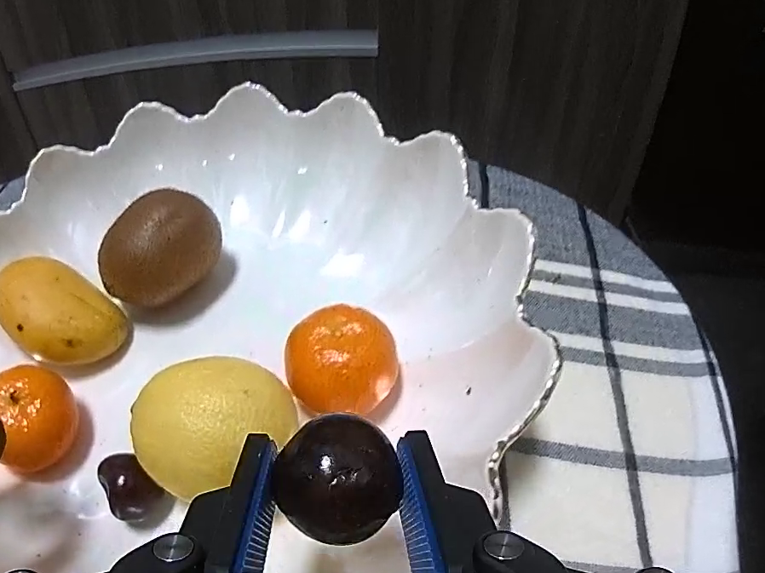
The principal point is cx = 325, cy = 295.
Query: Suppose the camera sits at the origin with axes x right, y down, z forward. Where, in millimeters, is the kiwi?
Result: (-80, -30, 231)
